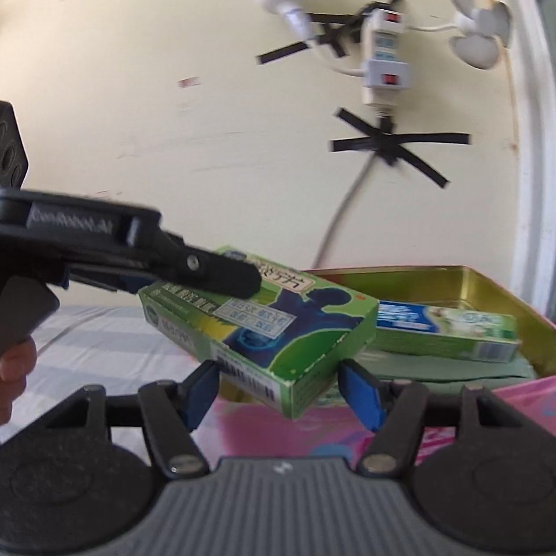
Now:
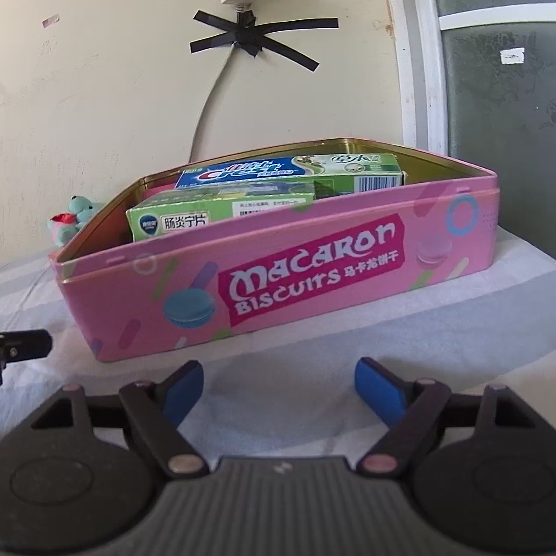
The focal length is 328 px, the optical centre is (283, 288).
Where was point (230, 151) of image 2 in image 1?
[355, 258]
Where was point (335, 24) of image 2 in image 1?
[467, 141]
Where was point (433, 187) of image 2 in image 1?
[543, 382]
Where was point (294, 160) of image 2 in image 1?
[427, 310]
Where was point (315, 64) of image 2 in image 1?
[445, 181]
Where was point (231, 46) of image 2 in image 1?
[369, 152]
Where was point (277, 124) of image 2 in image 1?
[403, 238]
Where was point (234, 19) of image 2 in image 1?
[374, 123]
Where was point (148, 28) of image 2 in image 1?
[290, 117]
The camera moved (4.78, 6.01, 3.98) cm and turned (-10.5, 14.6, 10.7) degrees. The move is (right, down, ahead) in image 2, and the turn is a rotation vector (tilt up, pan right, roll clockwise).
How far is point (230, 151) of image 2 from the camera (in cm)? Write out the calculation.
Match in image 1: (355, 258)
Lens distortion: too large to triangulate
Depth ≈ 47.4 cm
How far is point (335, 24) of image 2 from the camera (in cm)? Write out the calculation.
Match in image 1: (467, 141)
Lens distortion: too large to triangulate
Depth ≈ 39.5 cm
